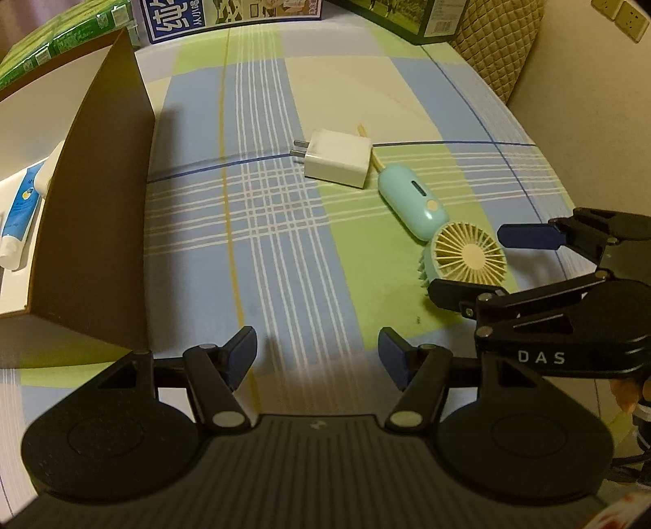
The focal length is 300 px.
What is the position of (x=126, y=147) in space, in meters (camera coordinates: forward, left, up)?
(0.187, 0.147, 0.084)

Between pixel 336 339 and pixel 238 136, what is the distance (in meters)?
0.20

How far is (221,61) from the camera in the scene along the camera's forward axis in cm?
31.7

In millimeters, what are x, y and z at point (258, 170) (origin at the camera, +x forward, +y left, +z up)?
(248, 51, 74)

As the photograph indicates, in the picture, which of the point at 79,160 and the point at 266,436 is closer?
the point at 266,436

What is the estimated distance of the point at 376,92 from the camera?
308 mm

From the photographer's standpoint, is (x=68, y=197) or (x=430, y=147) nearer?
(x=68, y=197)

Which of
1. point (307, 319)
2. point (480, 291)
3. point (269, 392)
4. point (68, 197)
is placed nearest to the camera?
point (68, 197)

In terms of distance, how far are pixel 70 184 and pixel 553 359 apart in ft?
0.73

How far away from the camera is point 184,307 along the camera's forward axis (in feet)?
0.64

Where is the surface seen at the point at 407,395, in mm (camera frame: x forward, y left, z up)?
(69, -23, -35)

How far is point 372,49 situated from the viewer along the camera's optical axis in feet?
1.16

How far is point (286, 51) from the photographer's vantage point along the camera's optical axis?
0.33 metres

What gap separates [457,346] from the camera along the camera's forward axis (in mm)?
198

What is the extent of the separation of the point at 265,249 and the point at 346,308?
72 millimetres

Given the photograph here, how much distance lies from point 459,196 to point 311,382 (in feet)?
0.68

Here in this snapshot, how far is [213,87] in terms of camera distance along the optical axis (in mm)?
293

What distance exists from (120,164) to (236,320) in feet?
0.46

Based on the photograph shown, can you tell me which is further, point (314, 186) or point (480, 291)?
point (314, 186)

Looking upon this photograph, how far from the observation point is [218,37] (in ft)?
1.14

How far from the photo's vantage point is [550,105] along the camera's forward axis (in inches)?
23.55

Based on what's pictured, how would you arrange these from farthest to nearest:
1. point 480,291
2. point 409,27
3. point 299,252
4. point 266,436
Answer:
point 409,27 > point 299,252 > point 480,291 > point 266,436

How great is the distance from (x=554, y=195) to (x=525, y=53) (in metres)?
0.62
